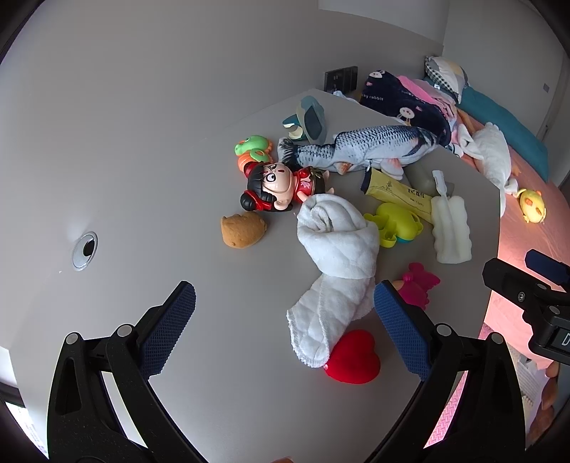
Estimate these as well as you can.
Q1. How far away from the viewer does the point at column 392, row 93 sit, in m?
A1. The point at column 392, row 93 sits about 0.502 meters away.

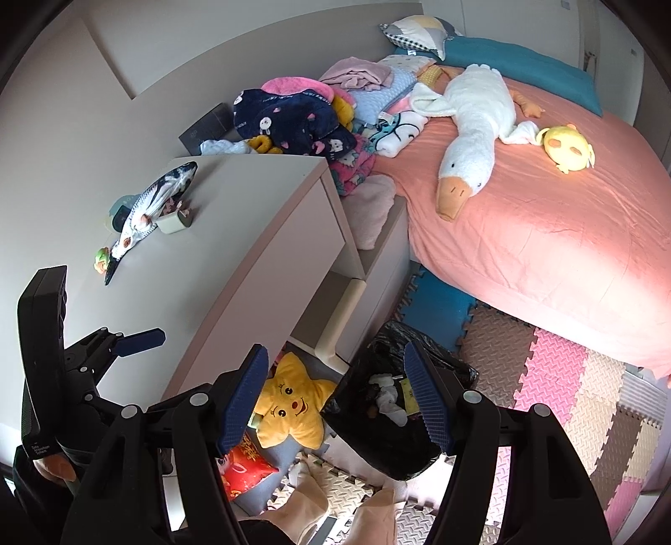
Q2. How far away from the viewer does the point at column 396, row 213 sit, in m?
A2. The point at column 396, row 213 sits about 0.653 meters away.

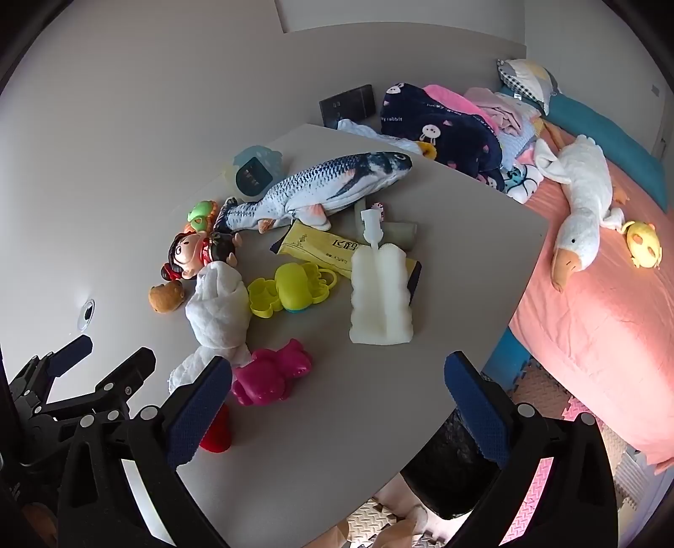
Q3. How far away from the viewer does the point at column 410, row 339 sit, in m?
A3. The point at column 410, row 339 sits about 0.194 meters away.

